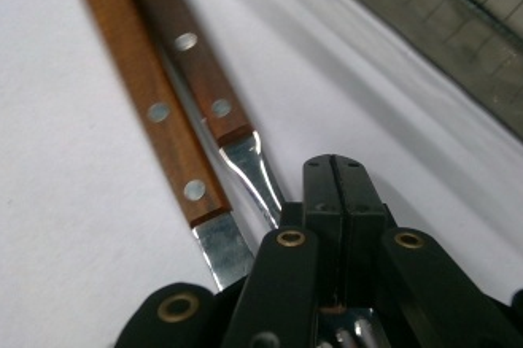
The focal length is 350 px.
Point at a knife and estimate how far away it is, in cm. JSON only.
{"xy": [186, 167], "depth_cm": 10.3}
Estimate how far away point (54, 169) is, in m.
0.109
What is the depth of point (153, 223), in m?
0.106
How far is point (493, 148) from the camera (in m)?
0.116
